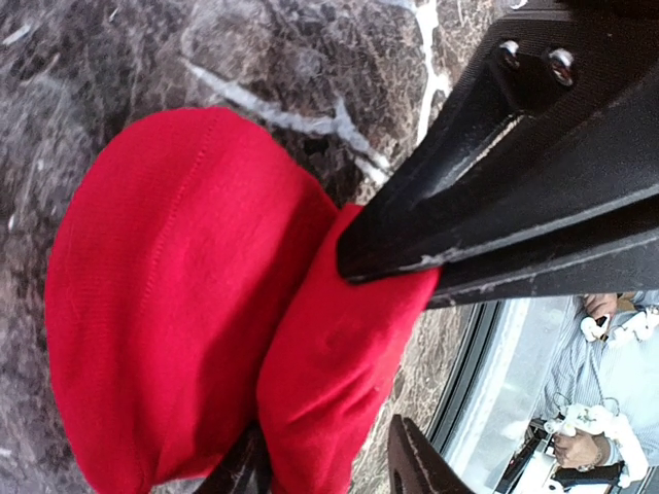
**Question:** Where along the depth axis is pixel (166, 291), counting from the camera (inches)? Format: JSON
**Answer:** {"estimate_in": 2.6}

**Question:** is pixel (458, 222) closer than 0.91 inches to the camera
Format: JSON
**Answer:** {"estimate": false}

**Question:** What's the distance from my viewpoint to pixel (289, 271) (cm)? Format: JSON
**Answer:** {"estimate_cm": 8.3}

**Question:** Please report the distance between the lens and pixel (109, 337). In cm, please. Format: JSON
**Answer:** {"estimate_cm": 5.7}

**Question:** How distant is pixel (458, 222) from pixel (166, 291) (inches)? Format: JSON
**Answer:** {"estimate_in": 2.2}

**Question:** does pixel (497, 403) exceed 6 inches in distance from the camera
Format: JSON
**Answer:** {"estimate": true}

